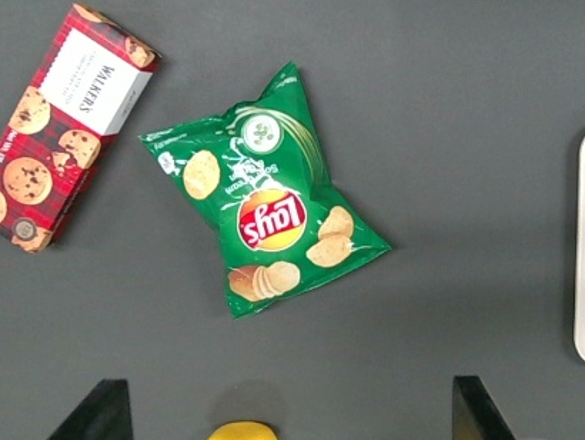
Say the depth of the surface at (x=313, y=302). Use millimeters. The surface at (x=313, y=302) has a depth from the camera of 571 mm.
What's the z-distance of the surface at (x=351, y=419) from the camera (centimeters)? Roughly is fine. Seen from the camera, the surface at (x=351, y=419) lies at a depth of 60 cm.
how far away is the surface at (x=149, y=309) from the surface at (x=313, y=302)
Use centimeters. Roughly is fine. The vector from the surface at (x=313, y=302) to the surface at (x=149, y=309) has a length of 17 cm.
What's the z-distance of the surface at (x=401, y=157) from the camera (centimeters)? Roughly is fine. The z-distance from the camera to the surface at (x=401, y=157) is 53 cm.
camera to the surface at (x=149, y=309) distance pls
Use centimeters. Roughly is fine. The surface at (x=149, y=309) appears at a camera distance of 58 cm.
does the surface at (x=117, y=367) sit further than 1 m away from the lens No
